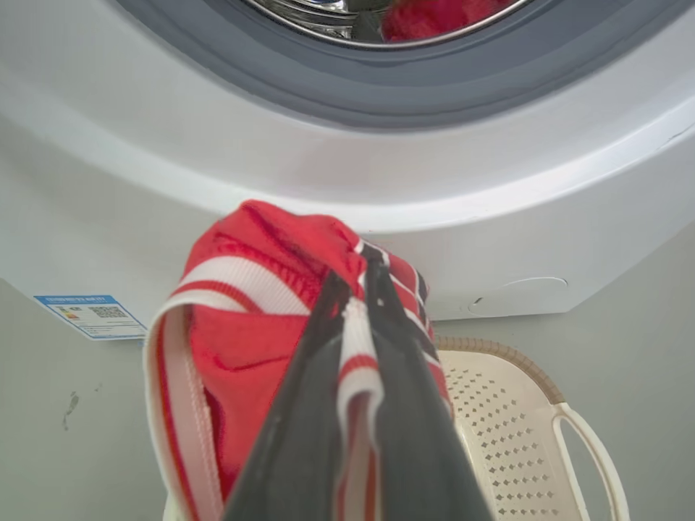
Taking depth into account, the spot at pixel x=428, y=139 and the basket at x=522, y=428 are 28.0 centimeters apart.
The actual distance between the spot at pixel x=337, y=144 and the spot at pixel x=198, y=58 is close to 9.1 centimeters.
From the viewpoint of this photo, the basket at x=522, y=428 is 32.8 centimeters away.
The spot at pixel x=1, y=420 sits 40.2 centimeters from the camera.
